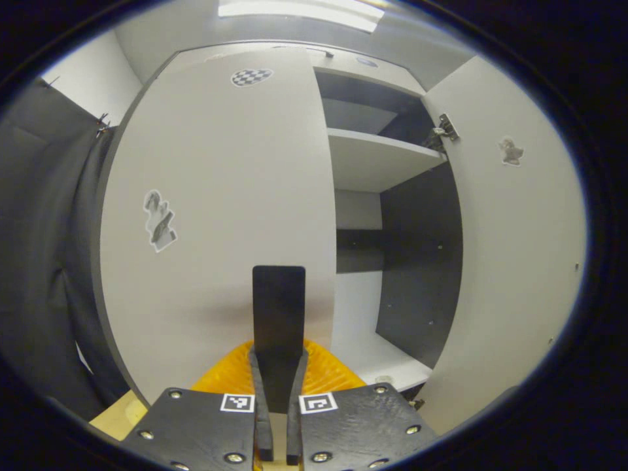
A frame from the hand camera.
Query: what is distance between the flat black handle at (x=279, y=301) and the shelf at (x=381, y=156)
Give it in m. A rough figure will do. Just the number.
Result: 0.29
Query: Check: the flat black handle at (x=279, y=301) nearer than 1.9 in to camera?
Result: No.
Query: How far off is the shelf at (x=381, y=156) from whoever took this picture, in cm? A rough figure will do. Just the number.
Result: 30
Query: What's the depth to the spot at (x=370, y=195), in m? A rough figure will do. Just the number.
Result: 0.50
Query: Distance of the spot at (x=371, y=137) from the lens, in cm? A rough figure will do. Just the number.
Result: 25
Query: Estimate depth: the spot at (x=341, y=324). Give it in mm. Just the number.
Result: 466
